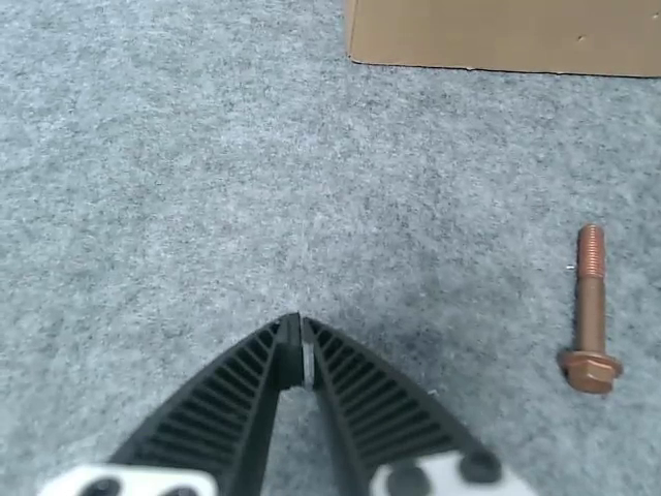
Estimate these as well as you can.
line length the surface at x=41, y=474 to the surface at x=219, y=29: 8.8 inches.
closer: the surface at x=107, y=336 or the surface at x=41, y=474: The surface at x=41, y=474.
the surface at x=500, y=143 camera distance: 9.2 inches.
